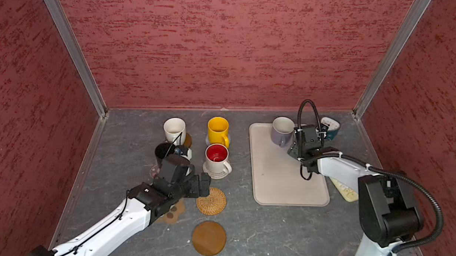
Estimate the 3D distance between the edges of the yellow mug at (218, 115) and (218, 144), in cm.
11.6
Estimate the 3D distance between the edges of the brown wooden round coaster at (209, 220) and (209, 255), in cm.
10.7
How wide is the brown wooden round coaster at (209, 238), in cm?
11.3
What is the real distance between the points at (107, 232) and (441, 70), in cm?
100.7
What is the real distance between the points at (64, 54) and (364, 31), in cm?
109.6
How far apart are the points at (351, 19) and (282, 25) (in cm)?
23.5
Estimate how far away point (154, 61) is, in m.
1.071
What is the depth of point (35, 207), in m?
0.827
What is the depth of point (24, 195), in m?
0.782
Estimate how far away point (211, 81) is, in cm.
113.9
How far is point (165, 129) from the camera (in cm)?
102.6
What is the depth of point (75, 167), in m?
1.062
